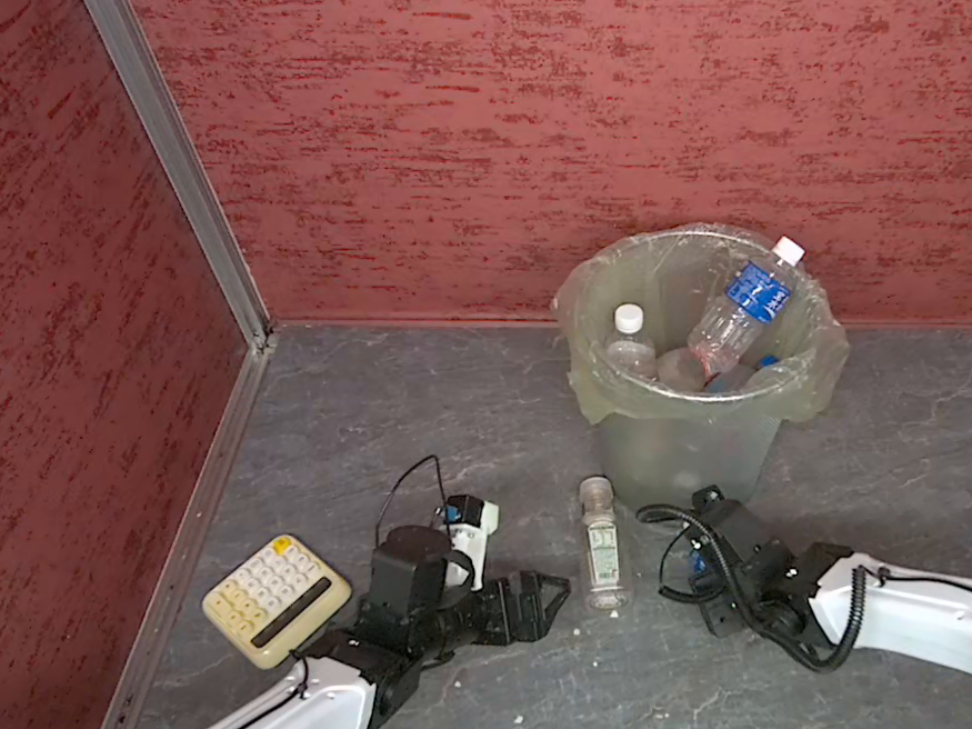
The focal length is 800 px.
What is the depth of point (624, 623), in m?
0.937
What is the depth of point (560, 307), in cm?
86.9
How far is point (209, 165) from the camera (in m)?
1.063
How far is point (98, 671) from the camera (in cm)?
91.2
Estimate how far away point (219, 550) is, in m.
1.007
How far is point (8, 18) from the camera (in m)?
0.762
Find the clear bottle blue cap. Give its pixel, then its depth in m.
(725, 386), 0.944 m
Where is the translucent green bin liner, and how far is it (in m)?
(661, 326), 1.030 m
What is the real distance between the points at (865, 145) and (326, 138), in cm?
68.5
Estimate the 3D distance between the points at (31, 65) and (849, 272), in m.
1.017
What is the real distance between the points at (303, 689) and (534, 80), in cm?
70.6
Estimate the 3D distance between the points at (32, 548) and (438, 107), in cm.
64.7
